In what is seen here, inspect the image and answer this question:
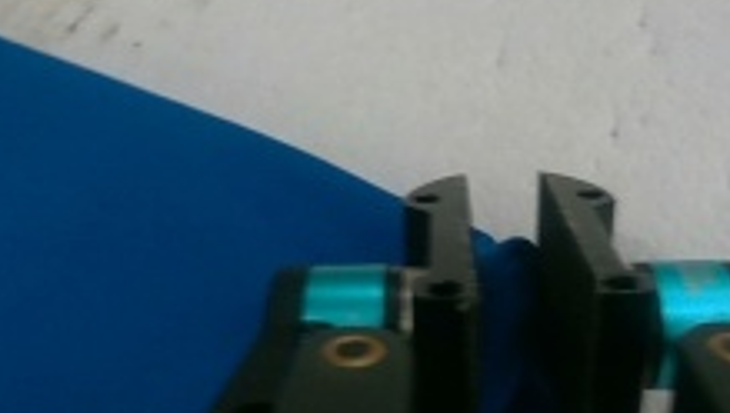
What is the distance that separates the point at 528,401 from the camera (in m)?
0.094

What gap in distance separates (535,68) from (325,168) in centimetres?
4.5

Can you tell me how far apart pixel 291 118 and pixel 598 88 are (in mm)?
59

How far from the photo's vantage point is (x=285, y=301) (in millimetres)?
87

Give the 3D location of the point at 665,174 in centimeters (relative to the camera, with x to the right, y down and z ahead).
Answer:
(5.1, -0.5, 11.9)

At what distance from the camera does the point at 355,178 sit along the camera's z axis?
0.126 metres

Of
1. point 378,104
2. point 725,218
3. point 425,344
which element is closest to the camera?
point 425,344

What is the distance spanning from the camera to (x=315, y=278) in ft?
0.290

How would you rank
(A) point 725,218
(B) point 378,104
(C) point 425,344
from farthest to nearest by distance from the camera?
(B) point 378,104 > (A) point 725,218 > (C) point 425,344

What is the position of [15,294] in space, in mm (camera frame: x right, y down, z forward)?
(-65, 17, 141)

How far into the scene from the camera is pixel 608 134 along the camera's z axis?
0.126 m

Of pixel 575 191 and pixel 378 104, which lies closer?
pixel 575 191

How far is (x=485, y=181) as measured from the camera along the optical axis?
12.7cm

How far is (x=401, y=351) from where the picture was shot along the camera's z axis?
0.070 meters

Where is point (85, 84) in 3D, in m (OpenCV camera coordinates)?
(-0.060, -0.026, 0.164)

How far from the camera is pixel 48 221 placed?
151 millimetres

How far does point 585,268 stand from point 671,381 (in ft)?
0.054

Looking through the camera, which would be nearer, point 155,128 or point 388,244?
point 388,244

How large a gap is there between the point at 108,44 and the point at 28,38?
0.86 inches

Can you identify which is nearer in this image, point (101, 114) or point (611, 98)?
point (611, 98)

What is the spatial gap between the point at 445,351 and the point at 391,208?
43mm

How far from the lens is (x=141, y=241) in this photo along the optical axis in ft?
0.467

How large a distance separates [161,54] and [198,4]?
0.050ft
